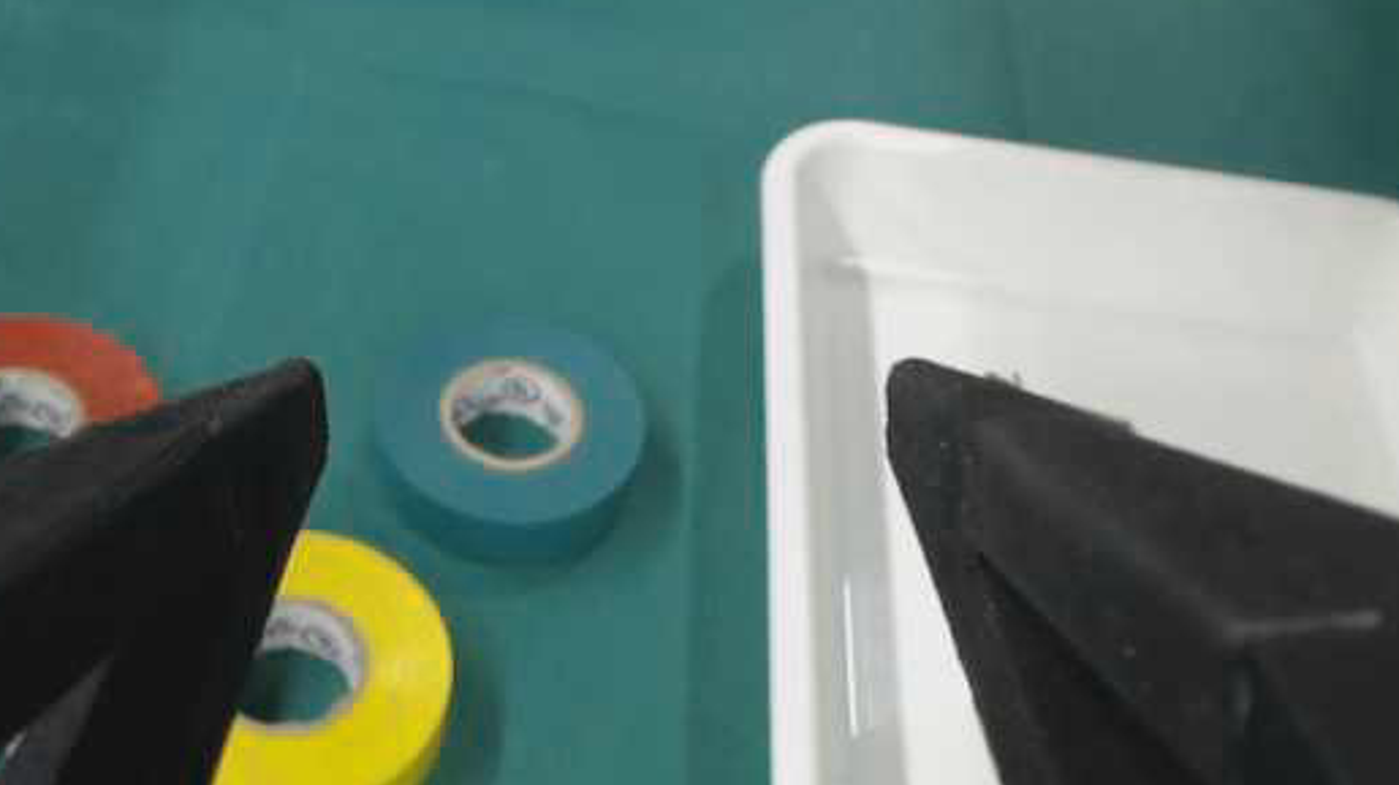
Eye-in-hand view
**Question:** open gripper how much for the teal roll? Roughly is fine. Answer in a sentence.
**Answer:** Measured across, the teal roll comes to 67 millimetres.

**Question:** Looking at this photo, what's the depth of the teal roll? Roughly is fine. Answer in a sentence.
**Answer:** The z-distance from the camera to the teal roll is 473 millimetres.

